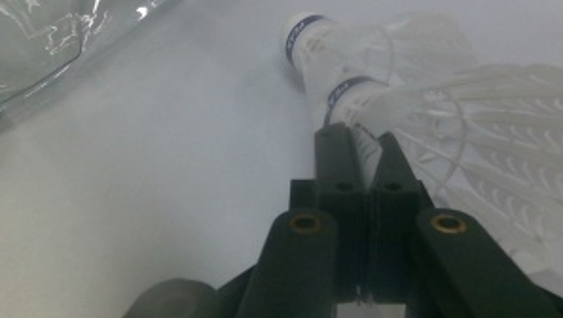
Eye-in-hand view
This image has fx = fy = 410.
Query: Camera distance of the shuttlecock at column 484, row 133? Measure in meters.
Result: 0.119m
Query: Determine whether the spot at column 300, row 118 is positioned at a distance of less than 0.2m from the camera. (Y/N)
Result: Y
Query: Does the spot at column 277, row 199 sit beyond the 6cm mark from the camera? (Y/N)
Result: Y
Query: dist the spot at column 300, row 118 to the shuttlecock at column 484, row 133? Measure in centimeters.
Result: 7.6cm
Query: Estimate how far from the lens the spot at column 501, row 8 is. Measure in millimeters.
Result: 177mm
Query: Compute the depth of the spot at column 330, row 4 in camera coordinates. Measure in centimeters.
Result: 20.1cm
